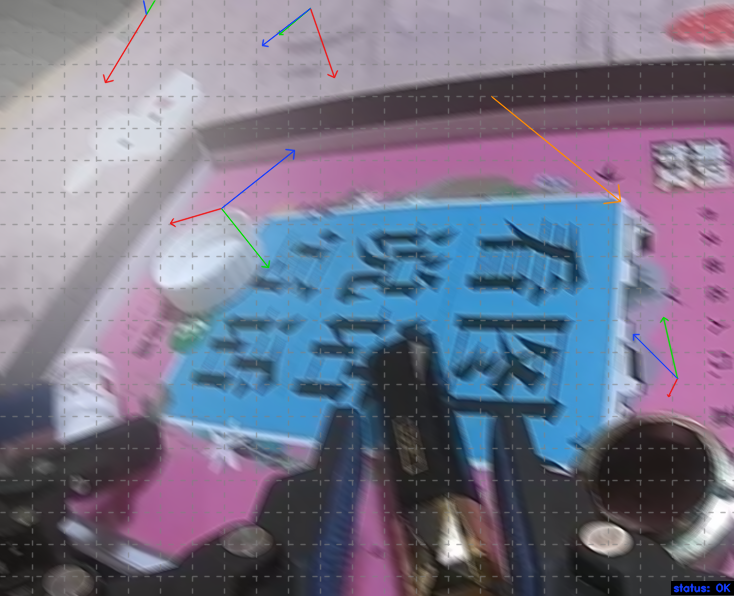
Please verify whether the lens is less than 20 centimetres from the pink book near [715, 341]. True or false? true
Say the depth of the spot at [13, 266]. 36.5 centimetres
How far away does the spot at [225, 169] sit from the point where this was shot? 33.8 centimetres
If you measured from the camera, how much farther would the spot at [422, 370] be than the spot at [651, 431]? 5.3 centimetres
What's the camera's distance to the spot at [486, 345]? 18.7 centimetres
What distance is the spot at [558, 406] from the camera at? 16.2 centimetres
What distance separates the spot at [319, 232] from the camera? 26.4 centimetres
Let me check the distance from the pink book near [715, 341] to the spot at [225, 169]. 27.5 centimetres
